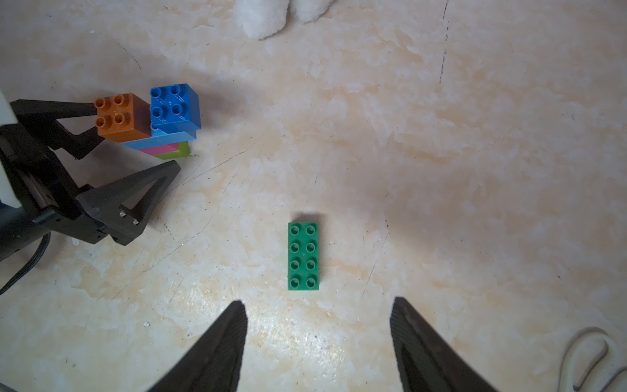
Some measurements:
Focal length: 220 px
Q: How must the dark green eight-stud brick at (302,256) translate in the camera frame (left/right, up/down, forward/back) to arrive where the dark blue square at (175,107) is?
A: Left 10.7 centimeters, up 13.0 centimeters and back 4.2 centimeters
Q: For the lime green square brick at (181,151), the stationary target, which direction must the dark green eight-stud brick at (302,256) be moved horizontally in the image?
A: Left
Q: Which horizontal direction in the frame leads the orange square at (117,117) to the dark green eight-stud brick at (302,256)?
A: Right
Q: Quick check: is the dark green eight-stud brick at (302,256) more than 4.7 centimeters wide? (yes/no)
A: No
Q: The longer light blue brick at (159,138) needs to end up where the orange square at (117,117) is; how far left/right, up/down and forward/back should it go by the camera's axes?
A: Left 2.2 centimeters, up 1.2 centimeters and back 1.9 centimeters
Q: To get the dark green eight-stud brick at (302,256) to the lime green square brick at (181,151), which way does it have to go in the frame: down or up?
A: Up
